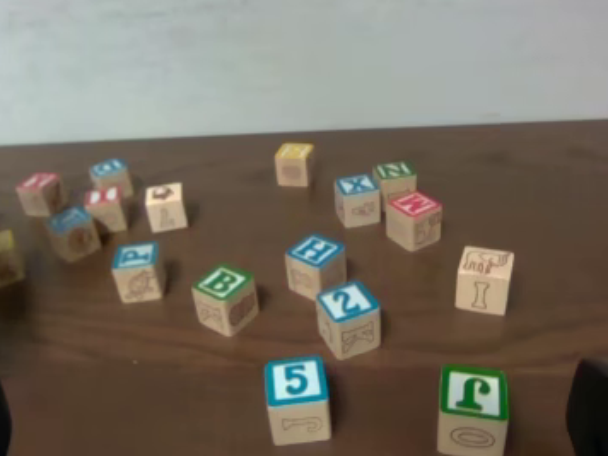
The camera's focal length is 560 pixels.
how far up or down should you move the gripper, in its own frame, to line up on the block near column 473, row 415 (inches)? 4.5 inches down.
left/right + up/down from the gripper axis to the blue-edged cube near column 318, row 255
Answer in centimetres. 2.6 centimetres to the right, then 10.2 centimetres down.
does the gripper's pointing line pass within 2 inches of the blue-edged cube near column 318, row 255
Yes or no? No.
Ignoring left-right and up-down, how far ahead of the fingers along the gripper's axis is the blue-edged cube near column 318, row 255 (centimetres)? About 24.7 centimetres.
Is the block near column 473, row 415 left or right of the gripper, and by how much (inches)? 3.5 inches to the right.
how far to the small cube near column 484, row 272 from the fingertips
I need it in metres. About 0.267 metres.
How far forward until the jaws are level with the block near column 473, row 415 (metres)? About 0.118 metres.
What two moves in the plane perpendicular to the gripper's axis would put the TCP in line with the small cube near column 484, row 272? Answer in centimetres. 12.3 centimetres to the right, then 9.7 centimetres down.
